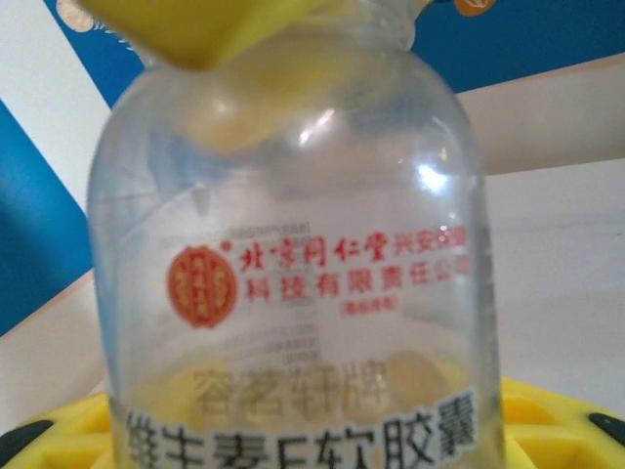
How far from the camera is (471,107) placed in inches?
24.66

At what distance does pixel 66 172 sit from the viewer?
532mm

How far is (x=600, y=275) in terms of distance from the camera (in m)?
0.37

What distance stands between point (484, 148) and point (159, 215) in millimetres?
687

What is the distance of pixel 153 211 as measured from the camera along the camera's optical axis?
0.06 metres

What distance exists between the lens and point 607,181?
19.29 inches

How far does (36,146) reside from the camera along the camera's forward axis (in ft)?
1.66

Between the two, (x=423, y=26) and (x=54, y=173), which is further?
(x=423, y=26)

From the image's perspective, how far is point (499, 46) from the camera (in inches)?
22.19

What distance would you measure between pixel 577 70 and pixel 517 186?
0.582 feet

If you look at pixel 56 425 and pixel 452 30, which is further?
pixel 452 30

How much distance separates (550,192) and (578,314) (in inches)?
9.03

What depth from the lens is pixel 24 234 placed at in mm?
485

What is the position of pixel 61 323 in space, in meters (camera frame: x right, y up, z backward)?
(-0.338, -0.121, -0.510)

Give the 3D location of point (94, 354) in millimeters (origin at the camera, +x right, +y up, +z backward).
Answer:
(-311, -171, -541)

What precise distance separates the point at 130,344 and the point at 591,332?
38.1cm

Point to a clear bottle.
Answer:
[293,244]

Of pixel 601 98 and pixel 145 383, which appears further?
pixel 601 98
